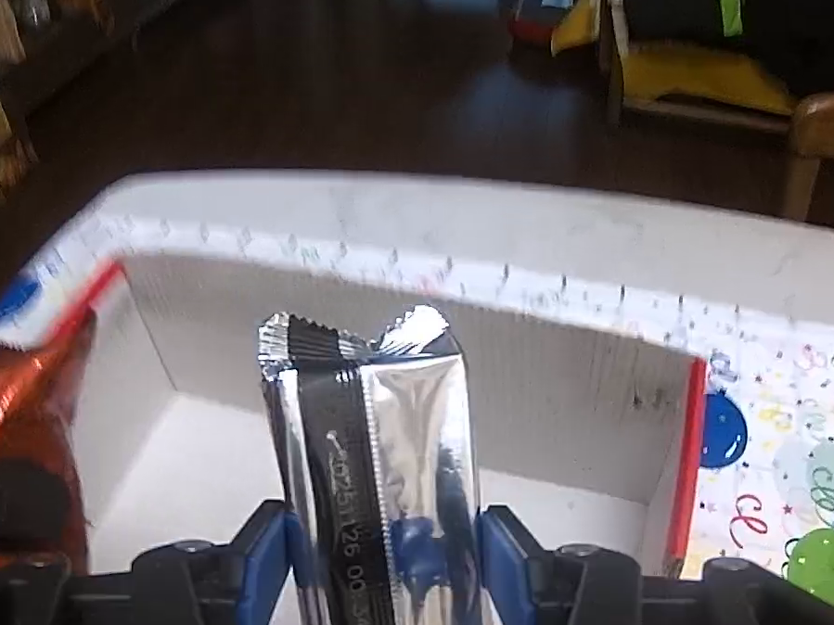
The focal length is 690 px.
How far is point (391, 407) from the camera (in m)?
0.141
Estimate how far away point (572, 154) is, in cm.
181.9
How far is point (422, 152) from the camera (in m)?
1.904
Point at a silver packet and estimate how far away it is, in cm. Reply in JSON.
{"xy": [368, 422], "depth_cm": 14.0}
